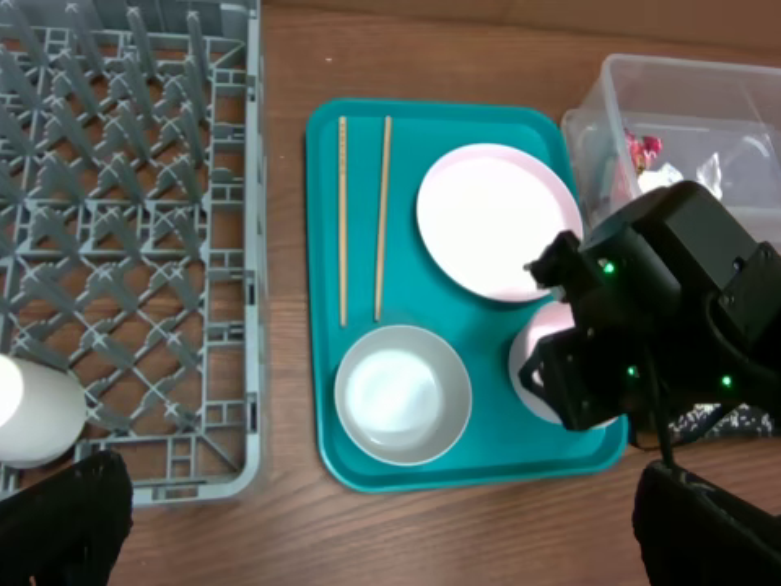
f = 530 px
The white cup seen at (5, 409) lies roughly thirty-four centimetres from the fingertips.
